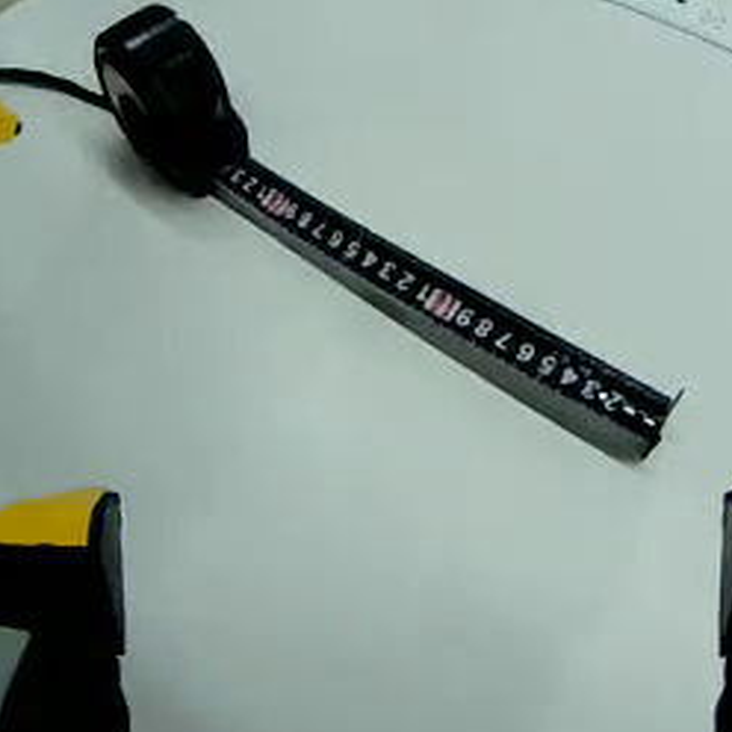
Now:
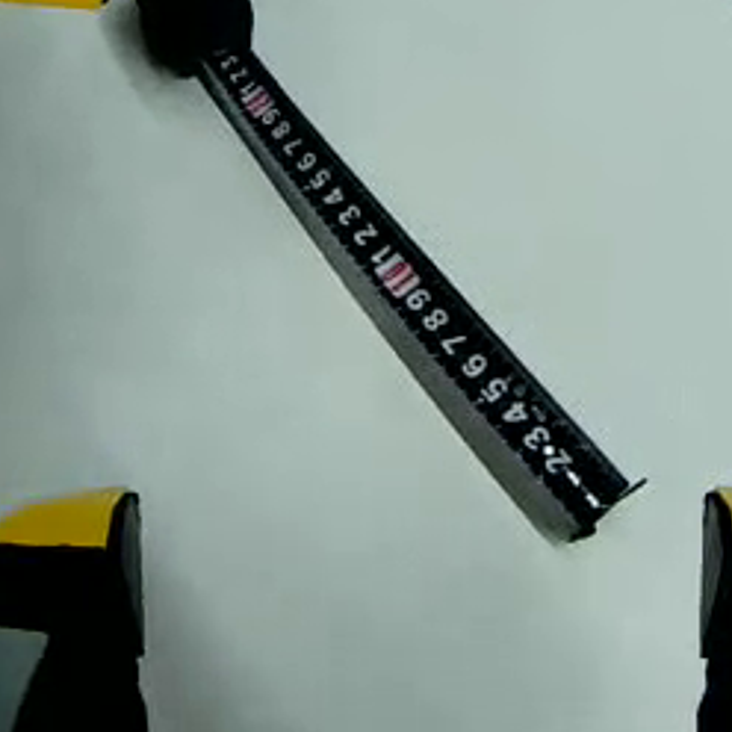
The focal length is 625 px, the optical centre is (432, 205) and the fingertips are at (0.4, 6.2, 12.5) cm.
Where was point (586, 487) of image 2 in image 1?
[641, 413]
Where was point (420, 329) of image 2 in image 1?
[475, 338]
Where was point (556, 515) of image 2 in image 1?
[624, 440]
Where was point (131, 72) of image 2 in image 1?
[147, 203]
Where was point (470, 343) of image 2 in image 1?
[516, 337]
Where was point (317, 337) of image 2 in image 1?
[394, 372]
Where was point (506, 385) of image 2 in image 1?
[554, 358]
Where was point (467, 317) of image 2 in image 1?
[507, 317]
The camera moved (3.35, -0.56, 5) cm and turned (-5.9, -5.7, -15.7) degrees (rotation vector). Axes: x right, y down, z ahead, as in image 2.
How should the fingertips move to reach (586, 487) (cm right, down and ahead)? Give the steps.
Same point in image 1: (641, 413)
Lens distortion: noticeable, but triangulation still works here
Corrected for the turn = (641, 413) rotated by (5.9, 5.7, 15.7) degrees = (647, 407)
Parallax in y = 407 − 487 = -80 px
Pixels from centre = 407 − 205 = 202 px
Depth = (focal length × move down − pixels from centre × move ahead) ÷ parallax = (625 × (-0.56) − 202 × 5) ÷ (-80) = (-350 − 1010) ÷ (-80) = -1360 ÷ (-80) = 17.0 cm
Right of the camera ≈ 4.6 cm
Down from the camera ≈ 8.5 cm
Offset = (right, down, depth) − fingertips = (4.6, 8.5, 17.0) − (0.4, 6.2, 12.5) = (4.2, 2.3, 4.5) cm
Between the fingers? no
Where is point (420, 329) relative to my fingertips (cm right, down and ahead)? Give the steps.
Same point in image 1: (475, 338)
Lens distortion: small
Corrected for the turn = (475, 338) rotated by (5.9, 5.7, 15.7) degrees = (507, 289)
Parallax in x = 507 − 420 = 87 px
Pixels from centre = 507 − 432 = 75 px
Depth = (focal length × move right − pixels from centre × move ahead) ÷ parallax = (625 × 3.35 − 75 × 5) ÷ 87 = (2093.75 − 375) ÷ 87 = 1718.75 ÷ 87 = 19.8 cm
Right of the camera = (x − centre x) × depth ÷ focal length = (420 − 432) × 19.8 ÷ 625 = -0.4 cm
Down from the camera = (y − centre y) × depth ÷ focal length = (329 − 205) × 19.8 ÷ 625 = 3.9 cm
Offset = (right, down, depth) − fingertips = (-0.4, 3.9, 19.8) − (0.4, 6.2, 12.5) = (-0.8, -2.3, 7.3) cm
Between the fingers? no
